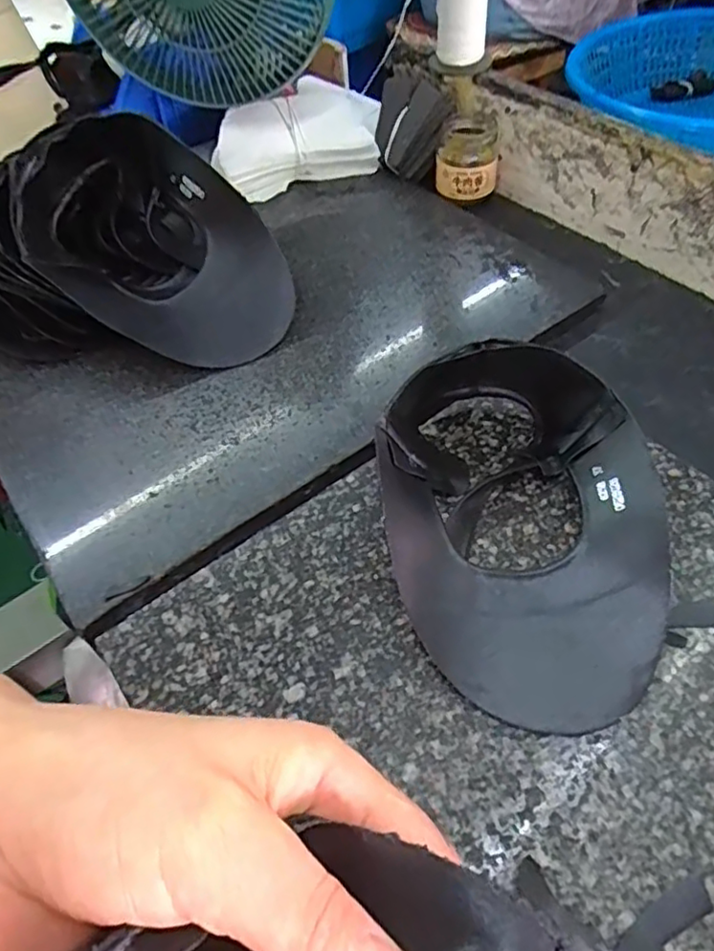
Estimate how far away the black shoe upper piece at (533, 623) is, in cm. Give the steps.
Edges: (523, 341), (523, 729)
Real size ≈ 22.0 cm
Size in the image = 729 − 341 = 388 px
Focal length ≈ 620 px
Distance from the camera = focal length × real size ÷ size in the image = 620 × 22.0 ÷ 388 = 35.2 cm
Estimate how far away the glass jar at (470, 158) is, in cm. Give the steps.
Edges: (466, 116), (466, 203)
Real size ≈ 8.6 cm
Size in the image = 203 − 116 = 87 px
Distance from the camera = focal length × real size ÷ size in the image = 620 × 8.6 ÷ 87 = 61.3 cm
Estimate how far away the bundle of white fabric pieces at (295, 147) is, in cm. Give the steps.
Edges: (211, 156), (380, 113)
Real size ≈ 18.0 cm
Size in the image = √((380 − 211)² + (156 − 113)²) = 174 px
Distance from the camera = focal length × real size ÷ size in the image = 620 × 18.0 ÷ 174 = 64.1 cm
